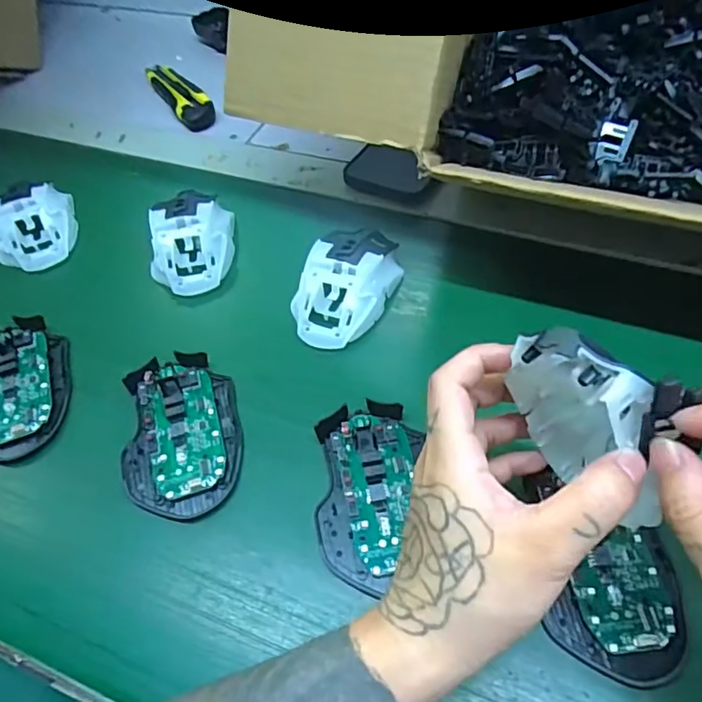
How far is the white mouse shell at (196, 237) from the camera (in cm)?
45.9
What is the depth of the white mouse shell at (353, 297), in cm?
42.4
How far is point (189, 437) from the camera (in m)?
0.36
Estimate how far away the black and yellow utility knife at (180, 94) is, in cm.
62.2
